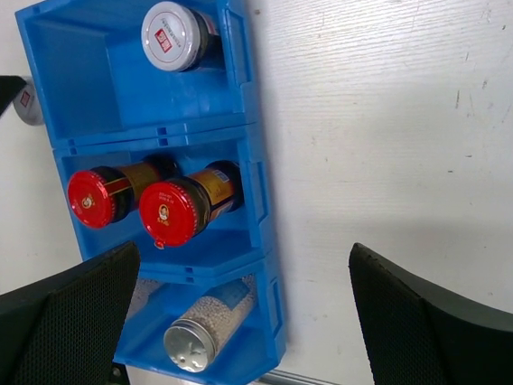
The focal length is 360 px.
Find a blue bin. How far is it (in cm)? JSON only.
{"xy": [102, 93], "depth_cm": 47.6}
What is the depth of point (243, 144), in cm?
38.0
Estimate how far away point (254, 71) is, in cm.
40.8
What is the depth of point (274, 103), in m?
0.41
